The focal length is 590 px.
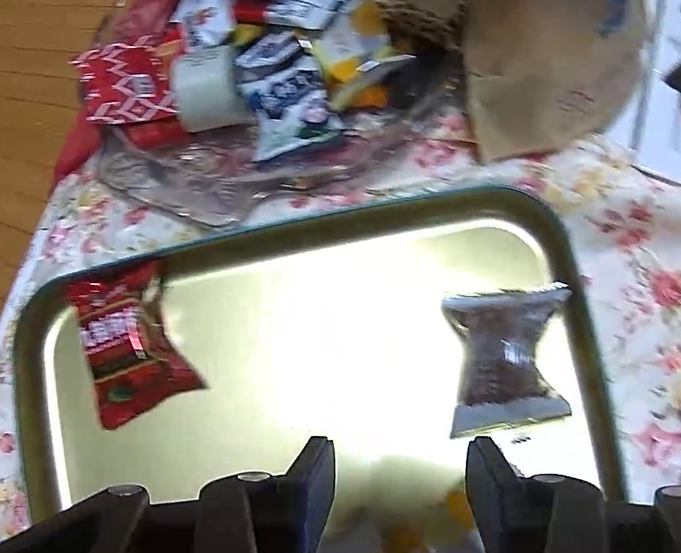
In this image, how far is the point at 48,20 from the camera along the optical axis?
2.781 feet

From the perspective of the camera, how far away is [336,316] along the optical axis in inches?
11.99

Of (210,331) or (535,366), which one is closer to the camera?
(535,366)

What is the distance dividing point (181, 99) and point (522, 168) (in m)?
0.188

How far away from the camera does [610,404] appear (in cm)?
24.8

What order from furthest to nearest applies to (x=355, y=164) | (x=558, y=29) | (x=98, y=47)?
(x=98, y=47) > (x=355, y=164) > (x=558, y=29)

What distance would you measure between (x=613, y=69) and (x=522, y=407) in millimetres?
187

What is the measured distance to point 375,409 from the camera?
0.288 meters

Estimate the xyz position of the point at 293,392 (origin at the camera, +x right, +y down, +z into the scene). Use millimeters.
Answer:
(-24, 59, 296)

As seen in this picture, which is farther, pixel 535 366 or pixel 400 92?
pixel 400 92

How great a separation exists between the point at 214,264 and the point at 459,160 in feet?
0.478

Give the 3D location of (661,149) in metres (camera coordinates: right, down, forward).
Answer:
(0.180, -0.075, 0.294)

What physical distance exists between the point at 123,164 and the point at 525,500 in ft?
0.972

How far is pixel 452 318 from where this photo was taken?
284 millimetres

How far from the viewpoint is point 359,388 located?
11.50 inches

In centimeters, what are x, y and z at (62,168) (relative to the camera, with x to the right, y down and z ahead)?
(-19.0, -7.5, 36.7)

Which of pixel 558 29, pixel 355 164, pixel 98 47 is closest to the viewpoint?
pixel 558 29

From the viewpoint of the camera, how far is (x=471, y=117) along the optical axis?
315mm

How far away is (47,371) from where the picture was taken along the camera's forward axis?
31.3 cm

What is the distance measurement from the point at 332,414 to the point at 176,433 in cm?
8.5

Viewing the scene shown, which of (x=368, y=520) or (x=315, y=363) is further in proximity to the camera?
(x=315, y=363)

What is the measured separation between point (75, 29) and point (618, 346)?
0.903 meters

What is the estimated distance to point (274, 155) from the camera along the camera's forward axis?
31.9 centimetres
